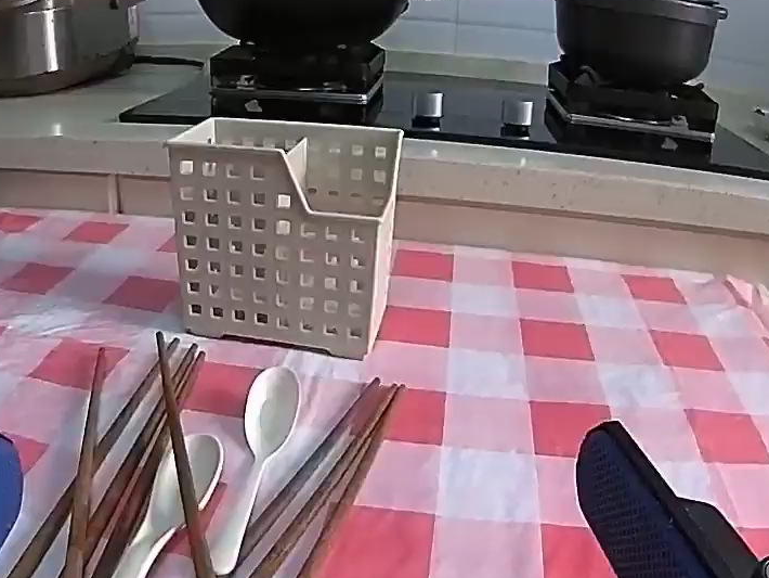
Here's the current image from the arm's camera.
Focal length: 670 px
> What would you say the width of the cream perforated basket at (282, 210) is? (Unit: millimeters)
147 millimeters
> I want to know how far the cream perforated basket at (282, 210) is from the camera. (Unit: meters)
0.434 meters
